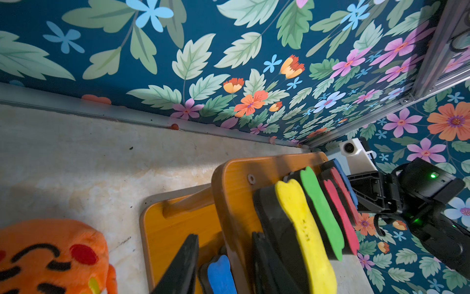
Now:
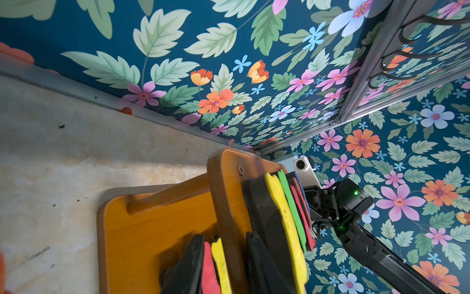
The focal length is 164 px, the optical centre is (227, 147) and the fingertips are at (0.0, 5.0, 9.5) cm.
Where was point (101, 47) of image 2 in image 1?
[151, 82]
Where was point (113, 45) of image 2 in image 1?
[158, 78]
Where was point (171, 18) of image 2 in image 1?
[200, 44]
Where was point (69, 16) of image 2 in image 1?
[128, 66]
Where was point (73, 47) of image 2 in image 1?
[133, 86]
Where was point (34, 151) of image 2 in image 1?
[117, 169]
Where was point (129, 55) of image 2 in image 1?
[171, 82]
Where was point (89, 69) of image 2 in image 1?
[145, 100]
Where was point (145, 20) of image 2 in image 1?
[179, 52]
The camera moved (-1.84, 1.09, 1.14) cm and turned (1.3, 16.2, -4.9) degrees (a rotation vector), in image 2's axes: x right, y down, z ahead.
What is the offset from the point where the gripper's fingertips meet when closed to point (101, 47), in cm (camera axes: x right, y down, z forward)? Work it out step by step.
Match in image 1: (151, 82)
Lens distortion: small, but non-square pixels can throw off triangulation
Estimated depth ≈ 17.3 cm
Right of the camera ≈ -13.3 cm
Down from the camera ≈ -9.9 cm
Offset = (right, down, depth) - fingertips = (-13.3, -9.9, 17.3) - (0.0, 5.0, 9.5) = (-13.3, -14.9, 7.8) cm
Would closing now pinch that exact spot? no
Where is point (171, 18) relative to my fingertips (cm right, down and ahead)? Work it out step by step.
Match in image 1: (200, 44)
Lens distortion: small
Corrected for the turn = (200, 44) rotated by (-1.3, -16.2, 4.9) degrees = (159, 37)
Shift in y = 37 - 18 = 19 px
Pixels from centre = 37 - 147 = -110 px
Depth = (focal length * move down - pixels from centre * move ahead) / shift = (164 * 1.09 - (-110) * 1.14) / 19 = (178.76 - (-125.4)) / 19 = 304.16 / 19 = 16.0 cm
Right of the camera ≈ -5.4 cm
Down from the camera ≈ -11.9 cm
Offset = (right, down, depth) - fingertips = (-5.4, -11.9, 16.0) - (0.0, 5.0, 9.5) = (-5.4, -16.9, 6.5) cm
Would closing now pinch that exact spot? no
